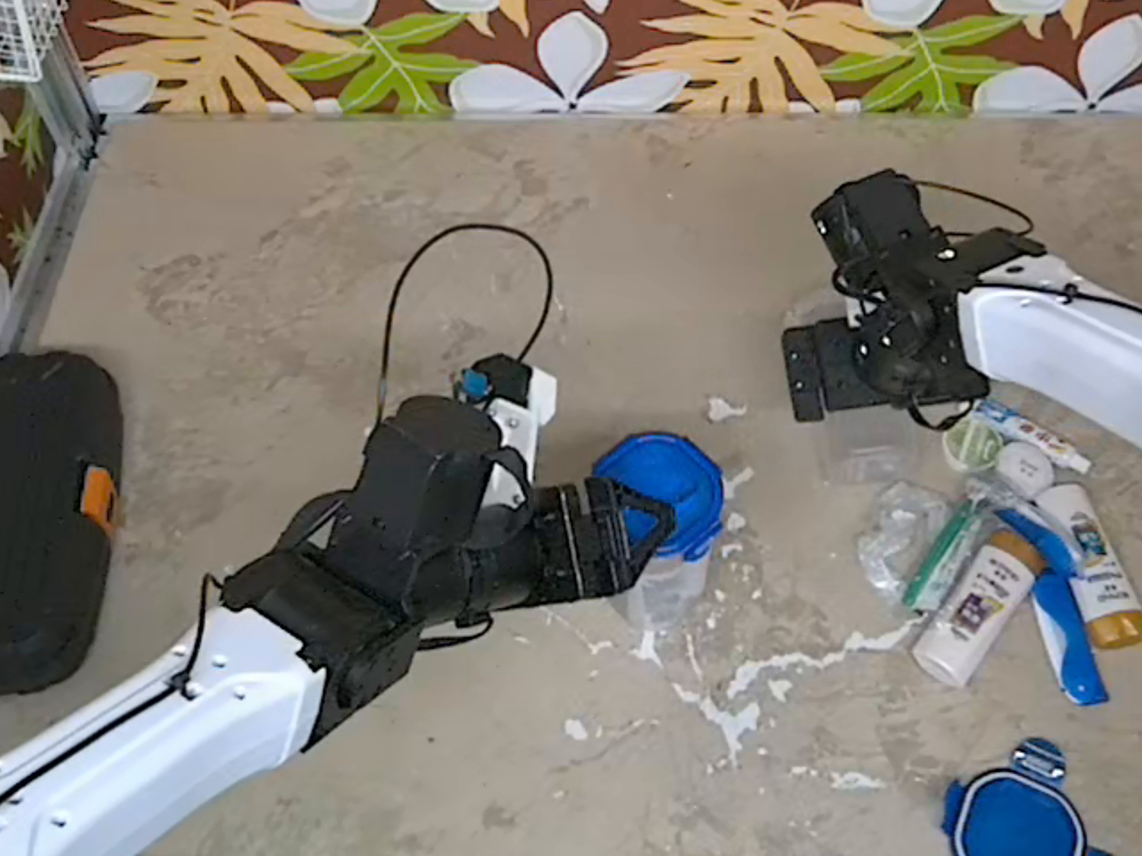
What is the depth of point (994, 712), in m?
0.889
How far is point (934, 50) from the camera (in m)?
1.218
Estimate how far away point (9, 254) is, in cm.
116.7
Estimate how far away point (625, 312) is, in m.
1.092
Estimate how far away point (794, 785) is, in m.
0.859
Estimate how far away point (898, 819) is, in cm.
85.0
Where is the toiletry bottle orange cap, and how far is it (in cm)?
(1067, 516), 95.2 cm
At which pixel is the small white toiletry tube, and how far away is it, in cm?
(975, 612), 90.5 cm
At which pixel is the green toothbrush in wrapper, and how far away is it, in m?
(960, 518), 0.946 m
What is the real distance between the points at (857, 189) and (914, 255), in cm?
5.4
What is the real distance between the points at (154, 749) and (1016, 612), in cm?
61.3
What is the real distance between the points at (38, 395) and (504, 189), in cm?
42.0
